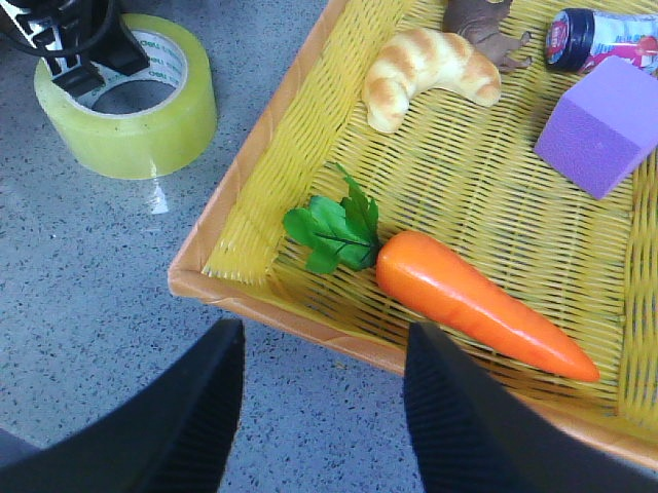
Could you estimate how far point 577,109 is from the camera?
33.2 centimetres

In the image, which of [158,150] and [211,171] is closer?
[158,150]

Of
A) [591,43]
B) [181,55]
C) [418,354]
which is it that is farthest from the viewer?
[591,43]

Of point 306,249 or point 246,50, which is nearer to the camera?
point 306,249

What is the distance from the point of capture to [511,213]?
352 mm

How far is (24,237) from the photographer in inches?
12.97

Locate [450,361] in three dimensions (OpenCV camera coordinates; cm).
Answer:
(2.3, 2.3, 9.4)

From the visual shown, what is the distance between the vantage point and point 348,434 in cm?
28.4

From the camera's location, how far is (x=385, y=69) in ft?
1.201

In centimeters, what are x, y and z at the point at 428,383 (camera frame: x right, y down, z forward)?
(1.7, 2.5, 8.6)

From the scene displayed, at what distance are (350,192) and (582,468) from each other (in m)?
0.263

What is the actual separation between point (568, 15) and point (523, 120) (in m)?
0.090

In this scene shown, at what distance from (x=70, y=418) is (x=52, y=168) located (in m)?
0.171

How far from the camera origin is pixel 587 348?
305 millimetres

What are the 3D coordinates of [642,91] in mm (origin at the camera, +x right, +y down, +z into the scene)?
(207, -94, 334)

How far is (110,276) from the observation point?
0.320 m

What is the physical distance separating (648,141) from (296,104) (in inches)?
8.55

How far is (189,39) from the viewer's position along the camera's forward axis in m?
0.361

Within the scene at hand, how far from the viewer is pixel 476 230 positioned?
34.2 centimetres

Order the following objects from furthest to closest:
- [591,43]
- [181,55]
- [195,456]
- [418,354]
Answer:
[591,43] > [181,55] > [418,354] > [195,456]

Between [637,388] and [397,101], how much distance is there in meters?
0.232

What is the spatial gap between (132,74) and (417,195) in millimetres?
222

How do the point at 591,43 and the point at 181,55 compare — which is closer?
the point at 181,55
